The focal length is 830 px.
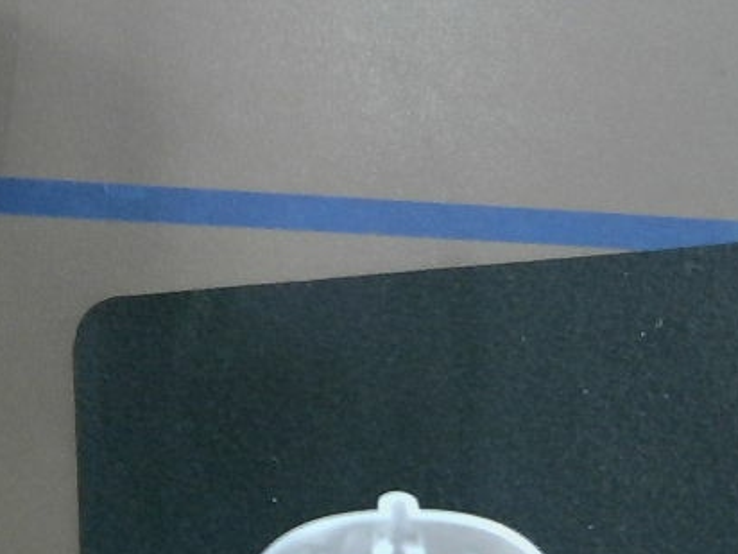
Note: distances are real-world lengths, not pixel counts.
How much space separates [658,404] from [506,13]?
0.12 m

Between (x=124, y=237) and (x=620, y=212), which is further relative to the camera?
(x=620, y=212)

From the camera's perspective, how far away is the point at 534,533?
21.0cm

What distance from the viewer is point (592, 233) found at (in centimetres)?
23.2

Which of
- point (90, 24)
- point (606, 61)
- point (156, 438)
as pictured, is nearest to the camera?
point (156, 438)

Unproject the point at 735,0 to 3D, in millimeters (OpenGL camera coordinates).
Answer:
(112, 85, -258)

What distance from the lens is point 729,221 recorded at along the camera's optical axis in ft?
0.79

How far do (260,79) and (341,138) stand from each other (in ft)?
0.09

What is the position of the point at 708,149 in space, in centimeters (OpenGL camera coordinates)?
(9.8, 3.7, -24.4)

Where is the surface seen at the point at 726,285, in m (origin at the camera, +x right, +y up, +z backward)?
(0.099, -0.002, -0.234)

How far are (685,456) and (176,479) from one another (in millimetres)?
130

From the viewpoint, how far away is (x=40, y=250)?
0.21 metres

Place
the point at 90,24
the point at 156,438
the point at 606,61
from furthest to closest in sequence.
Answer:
the point at 606,61, the point at 90,24, the point at 156,438

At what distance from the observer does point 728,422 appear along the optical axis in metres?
0.23

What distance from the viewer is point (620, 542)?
213mm

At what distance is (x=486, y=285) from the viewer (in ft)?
0.73

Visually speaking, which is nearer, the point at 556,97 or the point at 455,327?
the point at 455,327

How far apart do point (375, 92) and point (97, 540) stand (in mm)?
136

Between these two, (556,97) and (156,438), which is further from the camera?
(556,97)

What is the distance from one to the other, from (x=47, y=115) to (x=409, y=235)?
3.96 inches

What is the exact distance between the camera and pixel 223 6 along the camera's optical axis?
0.23m

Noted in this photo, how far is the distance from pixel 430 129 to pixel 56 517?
138mm

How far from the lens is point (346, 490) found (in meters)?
0.20
